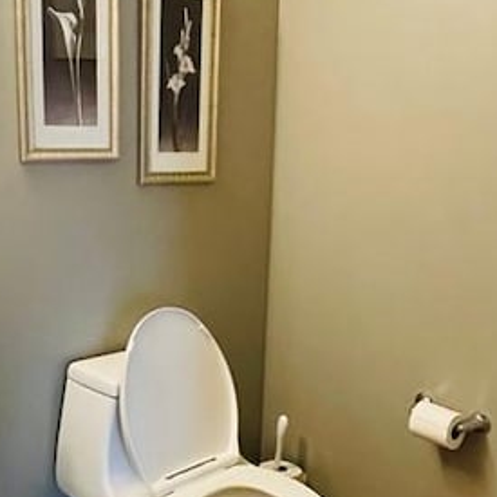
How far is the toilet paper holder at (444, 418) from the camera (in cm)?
190.0
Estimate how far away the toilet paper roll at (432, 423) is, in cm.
192.3
